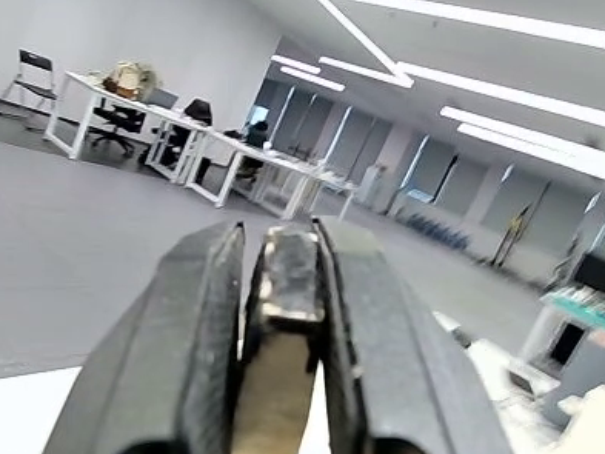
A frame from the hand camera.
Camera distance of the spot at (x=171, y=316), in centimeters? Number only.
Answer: 6.7
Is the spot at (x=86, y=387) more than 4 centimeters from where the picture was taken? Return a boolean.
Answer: True
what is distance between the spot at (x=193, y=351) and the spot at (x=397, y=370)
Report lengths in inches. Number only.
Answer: 1.1
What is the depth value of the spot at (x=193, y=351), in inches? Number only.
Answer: 2.5
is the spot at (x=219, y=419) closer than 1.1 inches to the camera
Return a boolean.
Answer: False
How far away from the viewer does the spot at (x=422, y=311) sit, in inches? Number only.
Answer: 2.8
